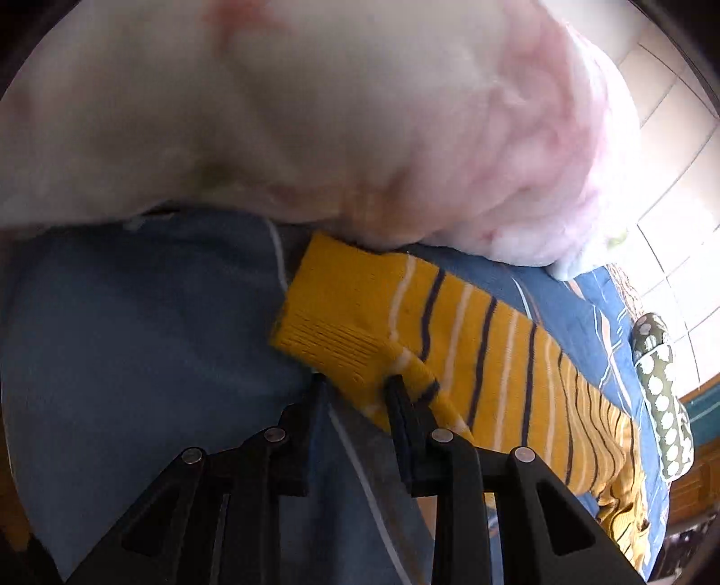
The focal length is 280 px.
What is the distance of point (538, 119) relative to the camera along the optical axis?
7.6 cm

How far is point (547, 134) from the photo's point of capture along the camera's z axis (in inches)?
3.29

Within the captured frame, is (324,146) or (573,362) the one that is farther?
(573,362)

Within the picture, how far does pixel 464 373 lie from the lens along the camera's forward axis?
5.05 inches

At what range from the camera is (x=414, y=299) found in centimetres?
13.1

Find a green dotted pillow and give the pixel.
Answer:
(662, 396)

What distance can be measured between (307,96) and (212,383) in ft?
0.317

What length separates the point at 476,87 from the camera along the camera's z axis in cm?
6.1

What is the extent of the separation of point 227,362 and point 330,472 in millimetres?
56

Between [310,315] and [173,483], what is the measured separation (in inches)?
3.09

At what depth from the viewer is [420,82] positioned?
5.8 cm

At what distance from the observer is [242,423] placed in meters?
0.085

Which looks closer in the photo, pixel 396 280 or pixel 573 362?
pixel 396 280

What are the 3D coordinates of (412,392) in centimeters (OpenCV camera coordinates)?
(2.2, 3.3, 10.3)

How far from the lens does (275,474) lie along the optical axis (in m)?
0.062

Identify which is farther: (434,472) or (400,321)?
(400,321)

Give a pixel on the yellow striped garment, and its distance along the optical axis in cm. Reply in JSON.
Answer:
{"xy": [454, 341], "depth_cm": 13.3}

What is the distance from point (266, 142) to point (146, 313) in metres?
0.075

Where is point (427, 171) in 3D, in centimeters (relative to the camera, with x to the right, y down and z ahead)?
(2.8, -5.4, 9.6)
